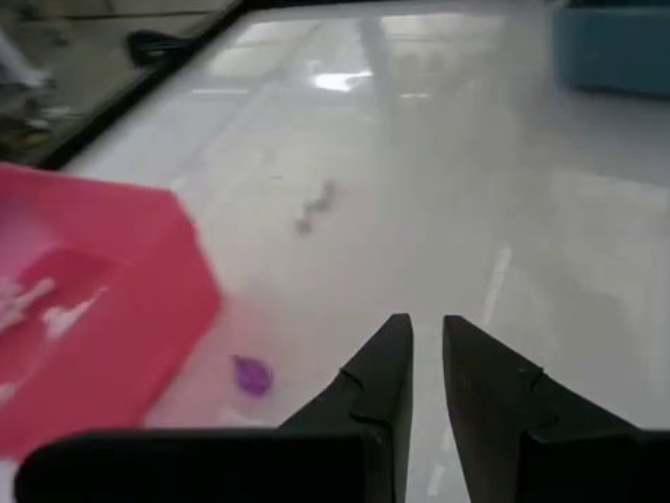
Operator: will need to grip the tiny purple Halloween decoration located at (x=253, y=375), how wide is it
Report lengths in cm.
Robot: 2 cm
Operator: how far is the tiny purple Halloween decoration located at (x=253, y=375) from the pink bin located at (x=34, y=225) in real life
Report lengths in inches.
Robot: 8 in
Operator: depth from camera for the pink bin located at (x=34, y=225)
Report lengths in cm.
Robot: 30 cm
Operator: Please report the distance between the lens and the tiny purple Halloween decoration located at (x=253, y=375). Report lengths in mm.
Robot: 212 mm
